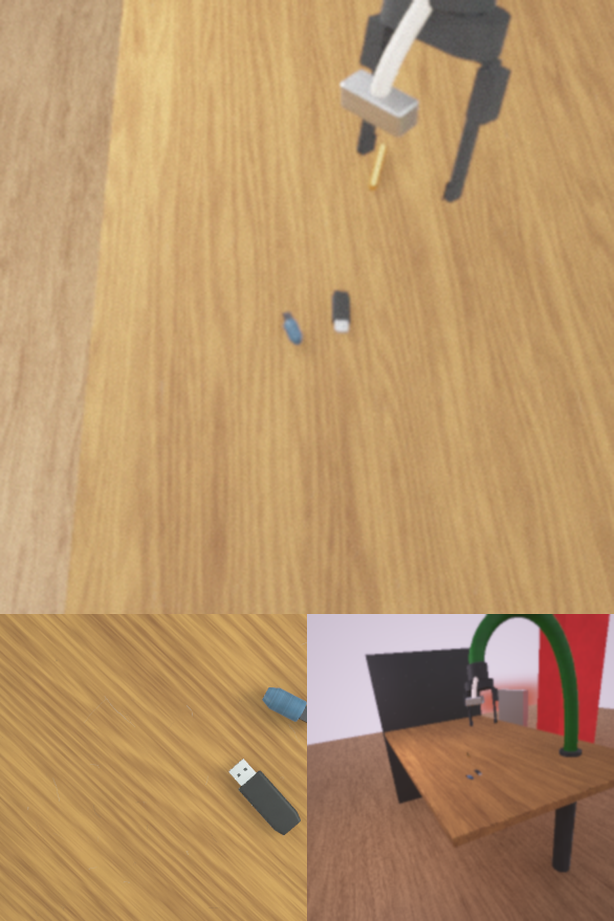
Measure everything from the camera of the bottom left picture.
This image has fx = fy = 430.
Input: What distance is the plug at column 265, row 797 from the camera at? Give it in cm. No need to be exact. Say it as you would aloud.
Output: twenty-five centimetres
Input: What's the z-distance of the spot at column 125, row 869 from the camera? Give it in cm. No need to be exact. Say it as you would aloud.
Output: twenty-eight centimetres
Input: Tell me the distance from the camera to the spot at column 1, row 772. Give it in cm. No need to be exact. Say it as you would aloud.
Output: twenty-nine centimetres
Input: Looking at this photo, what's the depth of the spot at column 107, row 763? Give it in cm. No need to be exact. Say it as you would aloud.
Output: twenty-eight centimetres
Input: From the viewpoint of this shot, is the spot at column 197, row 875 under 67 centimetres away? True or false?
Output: true
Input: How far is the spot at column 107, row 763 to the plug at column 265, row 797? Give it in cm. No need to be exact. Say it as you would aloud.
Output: ten centimetres
